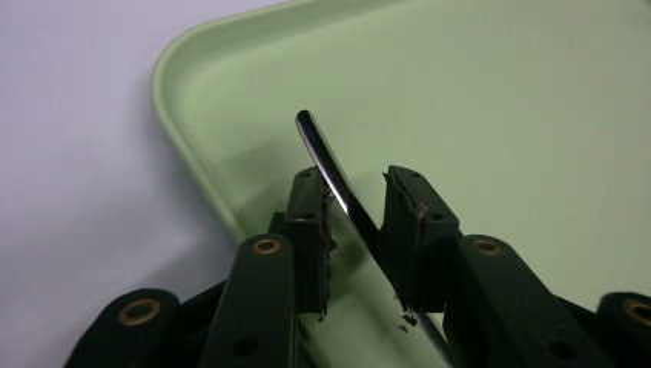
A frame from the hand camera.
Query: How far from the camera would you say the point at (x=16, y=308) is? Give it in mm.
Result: About 87 mm.
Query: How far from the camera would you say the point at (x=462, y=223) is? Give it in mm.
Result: About 132 mm.
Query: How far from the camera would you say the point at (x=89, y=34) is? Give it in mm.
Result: About 128 mm.
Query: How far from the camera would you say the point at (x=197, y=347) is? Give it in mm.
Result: About 63 mm.
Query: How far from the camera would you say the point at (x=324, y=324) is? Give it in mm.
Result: About 104 mm.
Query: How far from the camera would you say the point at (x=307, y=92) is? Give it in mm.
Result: About 139 mm.
